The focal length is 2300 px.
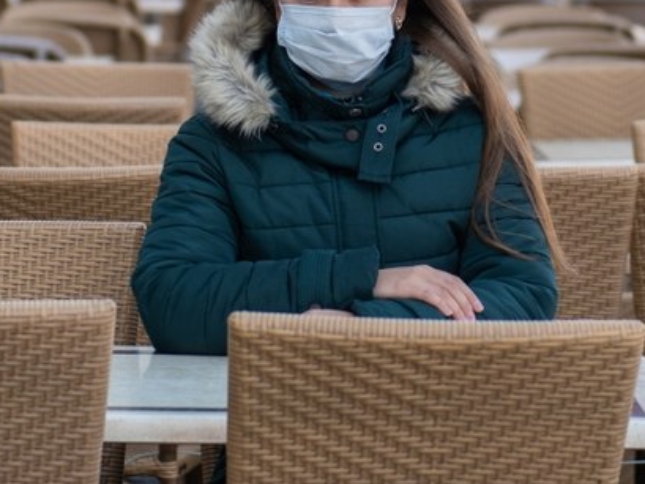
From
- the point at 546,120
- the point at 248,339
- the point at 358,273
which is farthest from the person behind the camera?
the point at 546,120

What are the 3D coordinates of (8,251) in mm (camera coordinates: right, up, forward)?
(-480, -14, 3529)

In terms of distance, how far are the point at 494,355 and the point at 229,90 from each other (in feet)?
2.99

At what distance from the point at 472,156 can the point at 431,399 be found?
841 mm

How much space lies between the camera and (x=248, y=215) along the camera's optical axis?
11.3 ft

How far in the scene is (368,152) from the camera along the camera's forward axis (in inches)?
133

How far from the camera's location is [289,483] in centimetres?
274

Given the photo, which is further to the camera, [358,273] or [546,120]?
[546,120]

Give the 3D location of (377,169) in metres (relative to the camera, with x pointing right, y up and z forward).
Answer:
(0.08, 0.11, 3.38)

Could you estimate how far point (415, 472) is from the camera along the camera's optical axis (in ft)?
8.99

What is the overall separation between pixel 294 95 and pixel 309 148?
94 mm

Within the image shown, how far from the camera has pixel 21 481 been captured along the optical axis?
282 centimetres

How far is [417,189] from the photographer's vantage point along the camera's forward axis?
11.2 ft

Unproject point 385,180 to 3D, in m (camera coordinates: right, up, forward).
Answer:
(0.09, 0.09, 3.39)

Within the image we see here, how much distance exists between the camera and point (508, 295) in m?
3.37

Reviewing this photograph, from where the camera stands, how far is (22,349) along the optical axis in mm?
2730

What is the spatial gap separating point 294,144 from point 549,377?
34.2 inches

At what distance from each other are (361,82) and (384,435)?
866 millimetres

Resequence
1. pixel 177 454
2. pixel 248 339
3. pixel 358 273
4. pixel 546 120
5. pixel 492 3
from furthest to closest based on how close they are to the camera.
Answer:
pixel 492 3, pixel 546 120, pixel 177 454, pixel 358 273, pixel 248 339

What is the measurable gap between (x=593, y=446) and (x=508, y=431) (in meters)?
0.11

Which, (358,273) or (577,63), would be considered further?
(577,63)

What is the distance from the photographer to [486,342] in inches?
104

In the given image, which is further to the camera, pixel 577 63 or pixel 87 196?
pixel 577 63
